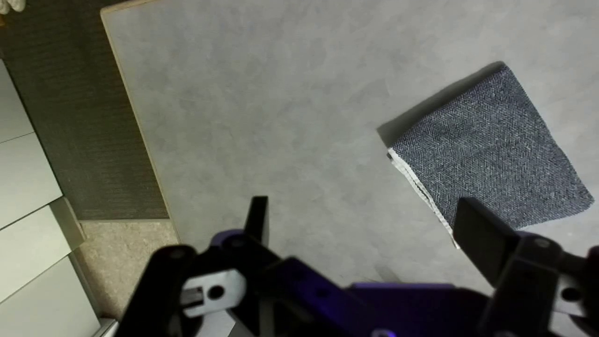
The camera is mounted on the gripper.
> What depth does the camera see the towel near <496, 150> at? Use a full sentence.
The towel near <496, 150> lies at roughly 53.8 centimeters from the camera.
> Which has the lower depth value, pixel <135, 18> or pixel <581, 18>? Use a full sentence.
Between pixel <135, 18> and pixel <581, 18>, the one that comes first in depth is pixel <581, 18>.
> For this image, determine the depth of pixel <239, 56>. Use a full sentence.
Pixel <239, 56> lies at roughly 61.0 centimeters from the camera.
